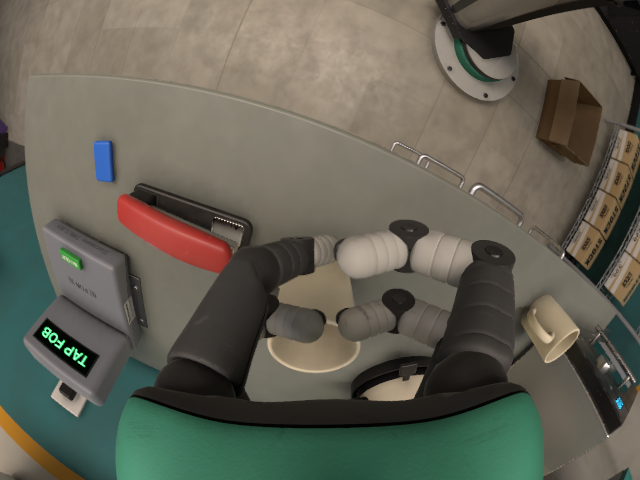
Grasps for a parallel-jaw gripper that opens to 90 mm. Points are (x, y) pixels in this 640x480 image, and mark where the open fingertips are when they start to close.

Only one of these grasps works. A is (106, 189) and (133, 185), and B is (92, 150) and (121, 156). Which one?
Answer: B

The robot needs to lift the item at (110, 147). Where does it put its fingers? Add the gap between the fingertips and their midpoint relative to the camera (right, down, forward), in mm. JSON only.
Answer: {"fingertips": [[97, 134], [116, 186]], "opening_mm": 68, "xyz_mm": [-249, -93, 203]}

